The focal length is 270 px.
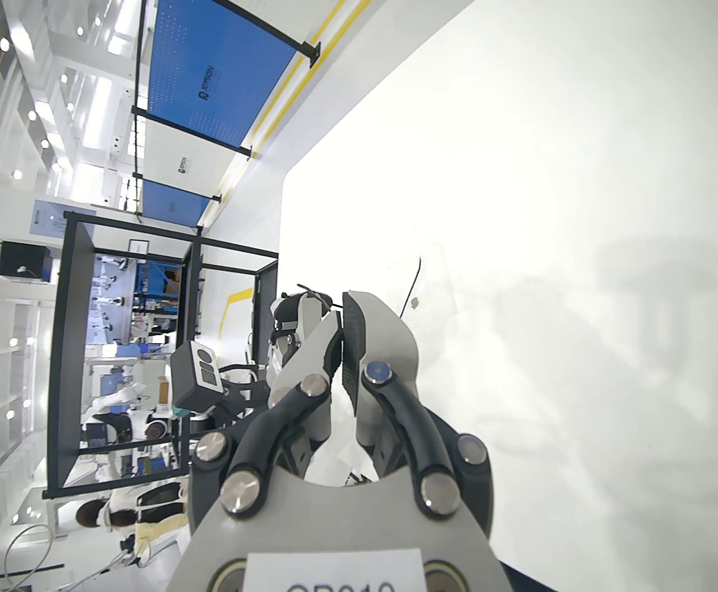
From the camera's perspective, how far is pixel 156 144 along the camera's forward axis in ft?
10.538

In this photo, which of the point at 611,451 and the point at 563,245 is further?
the point at 563,245

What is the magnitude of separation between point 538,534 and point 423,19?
2.003 metres

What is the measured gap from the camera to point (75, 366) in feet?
2.528

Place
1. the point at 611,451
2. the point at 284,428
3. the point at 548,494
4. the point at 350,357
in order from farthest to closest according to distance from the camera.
1. the point at 548,494
2. the point at 611,451
3. the point at 350,357
4. the point at 284,428

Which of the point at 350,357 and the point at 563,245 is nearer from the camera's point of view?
the point at 350,357

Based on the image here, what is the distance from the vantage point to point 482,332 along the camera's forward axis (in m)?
0.266

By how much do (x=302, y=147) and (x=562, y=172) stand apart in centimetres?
244.9

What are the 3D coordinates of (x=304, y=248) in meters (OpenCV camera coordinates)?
(-0.097, -0.108, 0.592)

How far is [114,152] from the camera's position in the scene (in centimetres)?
391.0

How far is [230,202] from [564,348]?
4371 mm

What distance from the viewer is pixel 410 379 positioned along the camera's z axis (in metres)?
0.091

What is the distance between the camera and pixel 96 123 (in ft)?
12.074

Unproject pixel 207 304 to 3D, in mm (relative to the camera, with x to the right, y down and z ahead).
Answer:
(-2065, 90, 3989)

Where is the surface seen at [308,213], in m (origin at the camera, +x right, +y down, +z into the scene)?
(-0.090, -0.188, 0.599)

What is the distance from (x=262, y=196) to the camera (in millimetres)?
2868

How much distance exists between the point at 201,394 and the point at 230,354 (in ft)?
9.781

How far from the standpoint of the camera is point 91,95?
11.112 feet

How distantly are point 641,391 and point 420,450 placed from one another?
213 millimetres

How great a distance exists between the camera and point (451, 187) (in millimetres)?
310

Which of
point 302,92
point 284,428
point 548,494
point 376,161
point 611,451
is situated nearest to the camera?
point 284,428

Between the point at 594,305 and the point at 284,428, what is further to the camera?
the point at 594,305

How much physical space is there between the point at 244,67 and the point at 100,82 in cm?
266.1
